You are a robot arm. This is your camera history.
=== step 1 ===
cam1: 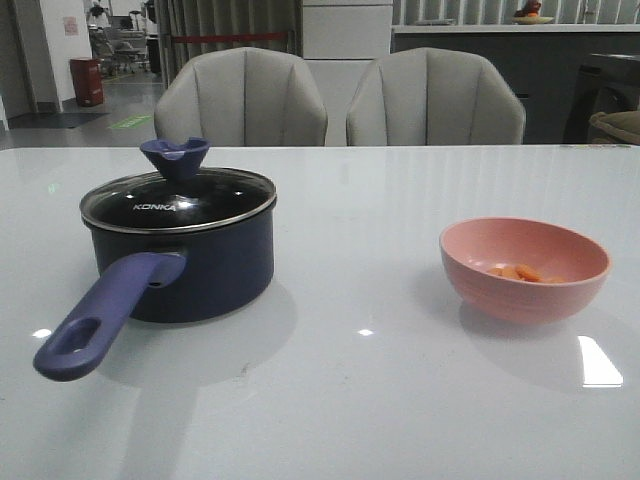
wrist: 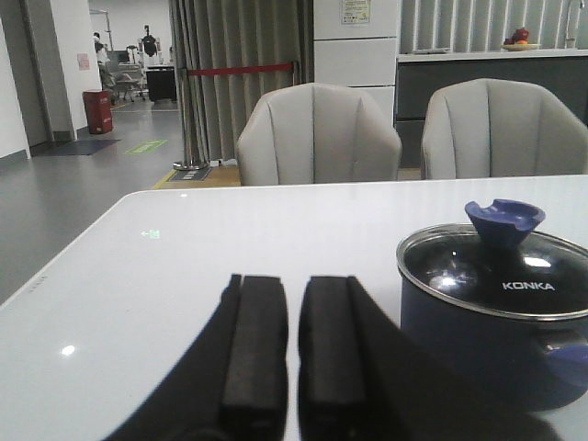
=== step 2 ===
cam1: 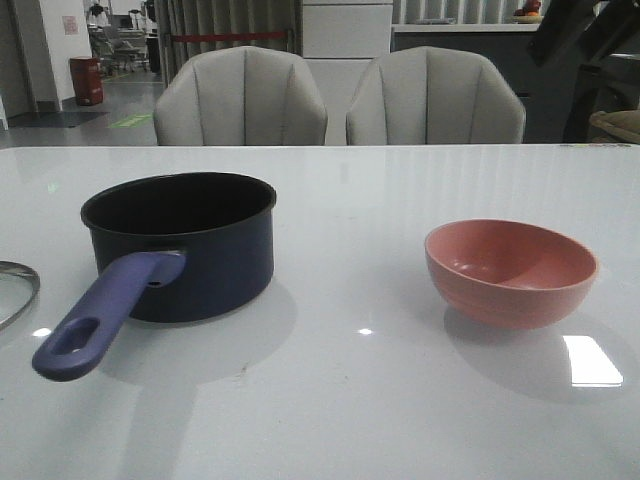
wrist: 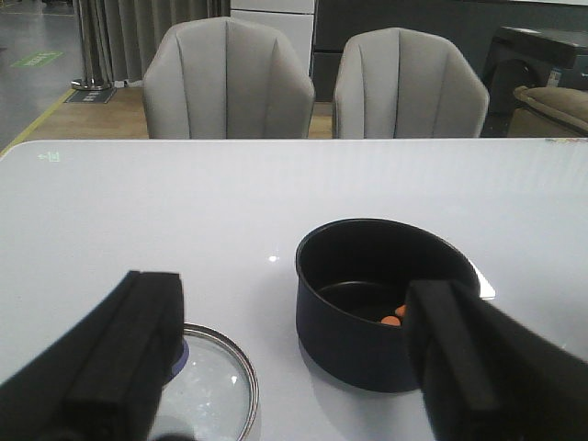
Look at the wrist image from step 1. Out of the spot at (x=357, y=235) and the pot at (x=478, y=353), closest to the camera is the pot at (x=478, y=353).
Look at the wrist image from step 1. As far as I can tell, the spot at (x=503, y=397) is 13.2 inches from the camera.
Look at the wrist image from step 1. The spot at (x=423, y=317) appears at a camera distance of 14.2 inches.
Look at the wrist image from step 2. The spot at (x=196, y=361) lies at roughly 16.5 inches from the camera.
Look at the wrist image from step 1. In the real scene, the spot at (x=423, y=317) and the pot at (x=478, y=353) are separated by 1.9 inches, point to point.
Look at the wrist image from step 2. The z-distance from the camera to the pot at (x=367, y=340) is 14.3 inches.
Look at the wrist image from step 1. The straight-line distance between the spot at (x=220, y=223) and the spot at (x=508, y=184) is 22.2 inches.
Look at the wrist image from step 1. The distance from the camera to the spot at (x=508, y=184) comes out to 35.0 inches.
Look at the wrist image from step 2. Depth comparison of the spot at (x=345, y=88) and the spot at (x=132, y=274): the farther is the spot at (x=345, y=88).
